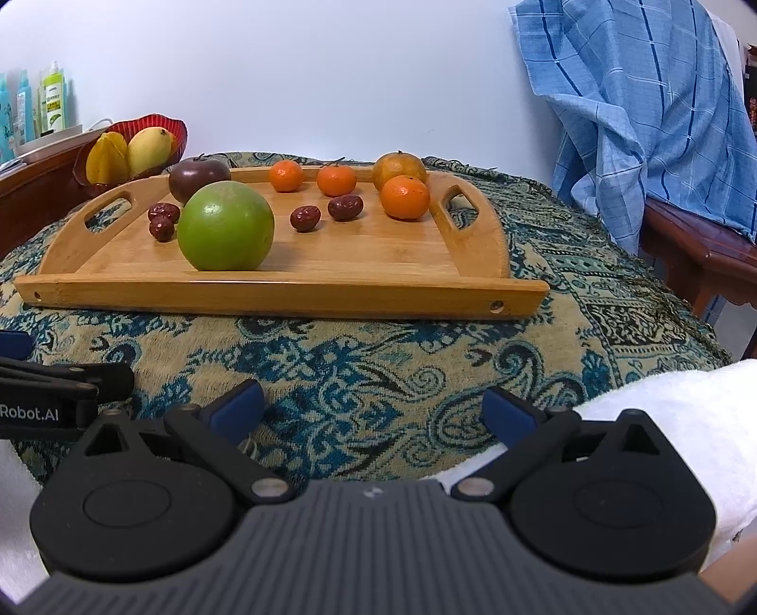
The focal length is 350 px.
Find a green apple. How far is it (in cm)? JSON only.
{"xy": [224, 231], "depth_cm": 17.6}
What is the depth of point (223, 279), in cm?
17.5
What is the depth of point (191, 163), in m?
0.298
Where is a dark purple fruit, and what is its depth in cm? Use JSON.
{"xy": [306, 216], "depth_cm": 25.9}
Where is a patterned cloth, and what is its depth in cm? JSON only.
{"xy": [366, 400], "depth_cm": 15.6}
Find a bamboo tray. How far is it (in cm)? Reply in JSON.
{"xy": [124, 276], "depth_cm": 17.2}
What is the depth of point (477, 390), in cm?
16.2
